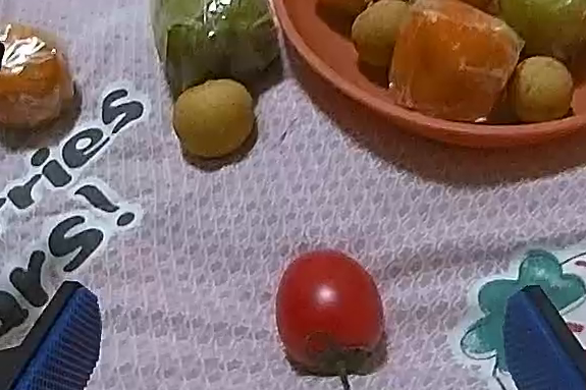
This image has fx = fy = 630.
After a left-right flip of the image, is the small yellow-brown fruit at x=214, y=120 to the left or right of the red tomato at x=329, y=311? Right.
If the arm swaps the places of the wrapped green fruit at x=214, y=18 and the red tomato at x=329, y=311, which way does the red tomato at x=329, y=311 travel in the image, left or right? Left.
